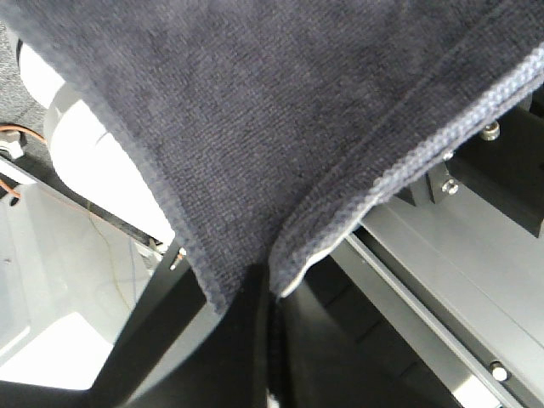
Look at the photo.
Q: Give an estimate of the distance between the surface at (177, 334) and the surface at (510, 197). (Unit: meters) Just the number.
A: 0.191
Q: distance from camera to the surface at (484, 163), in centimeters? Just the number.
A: 21.6
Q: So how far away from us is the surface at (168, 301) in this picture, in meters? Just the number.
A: 0.251
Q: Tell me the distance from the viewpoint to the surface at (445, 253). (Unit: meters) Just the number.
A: 0.301
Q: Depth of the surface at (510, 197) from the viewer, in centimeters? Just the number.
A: 20.6
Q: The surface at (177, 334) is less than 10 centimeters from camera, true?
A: No.
